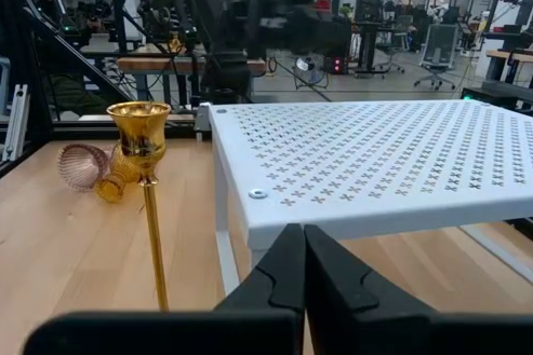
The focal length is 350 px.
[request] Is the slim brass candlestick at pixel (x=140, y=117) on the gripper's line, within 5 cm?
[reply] No
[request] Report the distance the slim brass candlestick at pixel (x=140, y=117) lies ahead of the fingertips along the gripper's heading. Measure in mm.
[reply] Approximately 78 mm
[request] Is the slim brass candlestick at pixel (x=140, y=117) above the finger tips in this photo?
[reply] Yes
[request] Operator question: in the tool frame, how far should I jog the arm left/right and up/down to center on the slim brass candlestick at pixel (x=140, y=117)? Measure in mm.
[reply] 76 mm left, 24 mm up
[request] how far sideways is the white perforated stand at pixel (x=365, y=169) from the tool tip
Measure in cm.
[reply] 4.6 cm right
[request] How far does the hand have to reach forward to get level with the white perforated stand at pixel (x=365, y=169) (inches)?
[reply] Approximately 4.2 in
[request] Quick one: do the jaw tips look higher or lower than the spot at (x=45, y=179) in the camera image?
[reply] Lower
